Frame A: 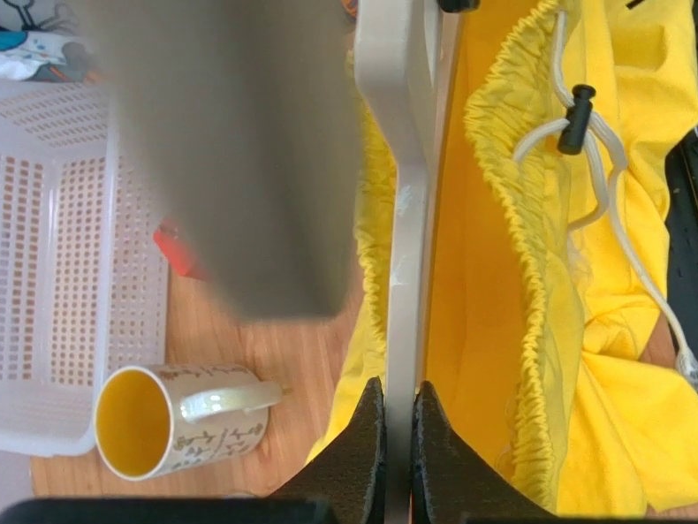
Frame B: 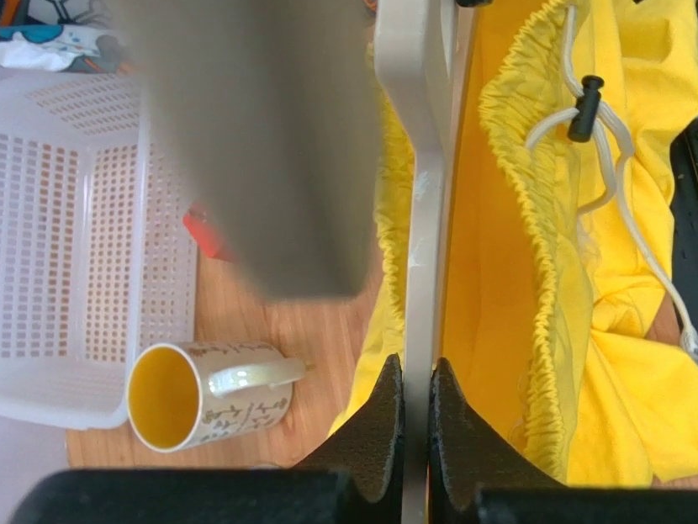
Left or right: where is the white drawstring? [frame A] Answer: Right
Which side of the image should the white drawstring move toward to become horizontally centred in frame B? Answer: Left
